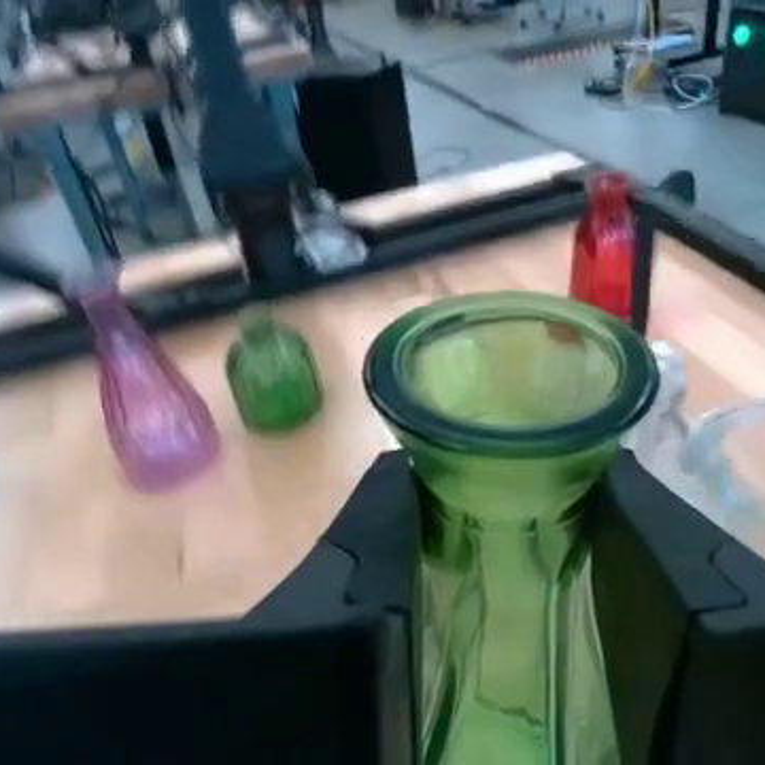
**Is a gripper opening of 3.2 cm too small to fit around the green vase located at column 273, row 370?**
Yep.

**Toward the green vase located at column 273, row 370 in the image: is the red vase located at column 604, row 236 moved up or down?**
Down.

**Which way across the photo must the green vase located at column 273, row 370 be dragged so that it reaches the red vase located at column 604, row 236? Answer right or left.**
Right.

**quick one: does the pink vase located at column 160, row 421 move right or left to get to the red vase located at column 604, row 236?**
Right.

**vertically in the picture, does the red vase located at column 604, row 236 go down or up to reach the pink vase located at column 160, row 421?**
Down.

